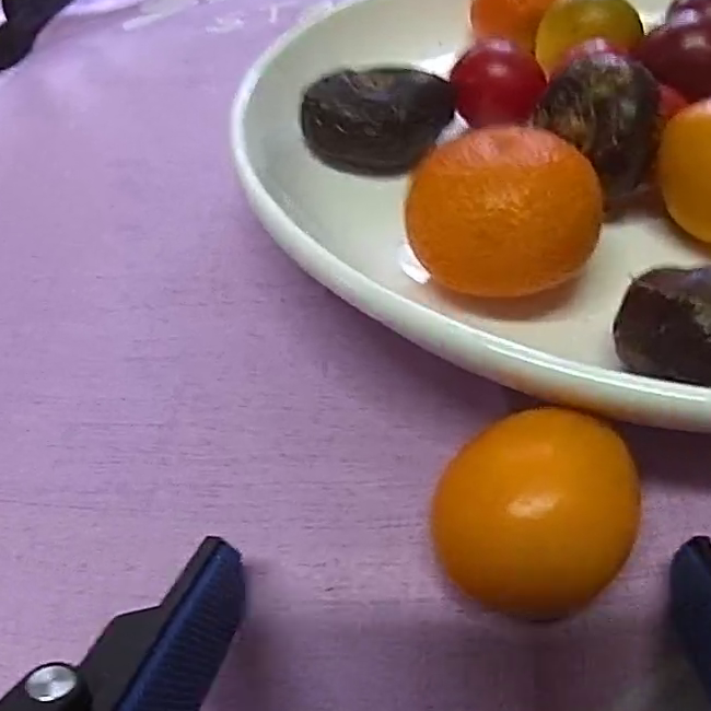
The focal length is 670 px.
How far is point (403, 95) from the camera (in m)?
0.185
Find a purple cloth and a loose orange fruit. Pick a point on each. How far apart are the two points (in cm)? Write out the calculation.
Purple cloth: pixel (4, 335), depth ≈ 16.6 cm
Loose orange fruit: pixel (534, 510), depth ≈ 10.4 cm
Gap in the image plane ≈ 14.8 cm
Depth gap = 16.6 − 10.4 = 6.2 cm
Distance = √(gap in the image plane² + depth gap²) = √(14.8² + 6.2²) = 16.0 cm
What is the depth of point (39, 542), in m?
0.128
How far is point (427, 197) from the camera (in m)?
0.141
